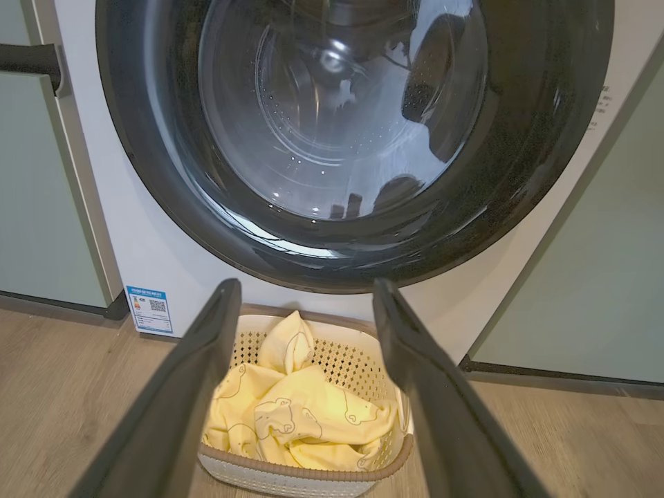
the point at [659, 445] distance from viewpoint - 63.9cm.
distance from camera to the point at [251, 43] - 33.7cm.
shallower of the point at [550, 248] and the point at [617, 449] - The point at [550, 248].
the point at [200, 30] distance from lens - 31.7cm.
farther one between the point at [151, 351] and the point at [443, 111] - The point at [151, 351].
